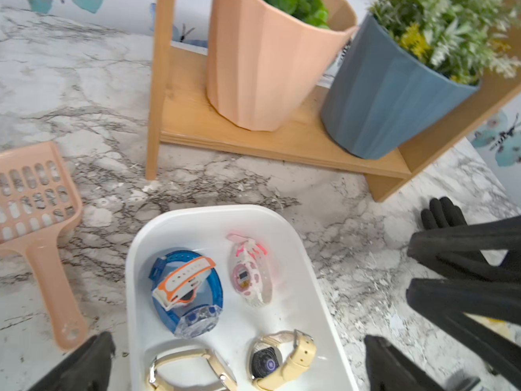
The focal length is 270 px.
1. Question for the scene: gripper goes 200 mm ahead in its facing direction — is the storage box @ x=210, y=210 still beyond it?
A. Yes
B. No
B. No
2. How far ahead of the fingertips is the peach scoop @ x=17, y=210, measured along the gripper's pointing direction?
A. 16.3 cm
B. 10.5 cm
A. 16.3 cm
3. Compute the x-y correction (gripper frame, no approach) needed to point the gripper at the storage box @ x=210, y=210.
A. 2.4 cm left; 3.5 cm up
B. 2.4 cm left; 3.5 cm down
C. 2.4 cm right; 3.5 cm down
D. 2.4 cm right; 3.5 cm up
B. 2.4 cm left; 3.5 cm down
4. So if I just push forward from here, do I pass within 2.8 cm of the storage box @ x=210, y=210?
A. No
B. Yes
A. No
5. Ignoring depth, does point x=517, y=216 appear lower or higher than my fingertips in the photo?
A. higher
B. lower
A. higher
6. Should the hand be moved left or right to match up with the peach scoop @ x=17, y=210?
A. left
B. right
A. left
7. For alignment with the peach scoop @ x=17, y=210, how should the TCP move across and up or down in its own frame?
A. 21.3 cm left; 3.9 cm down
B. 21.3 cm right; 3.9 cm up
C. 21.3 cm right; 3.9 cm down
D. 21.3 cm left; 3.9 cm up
A. 21.3 cm left; 3.9 cm down
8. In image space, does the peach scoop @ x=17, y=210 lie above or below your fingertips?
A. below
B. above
B. above
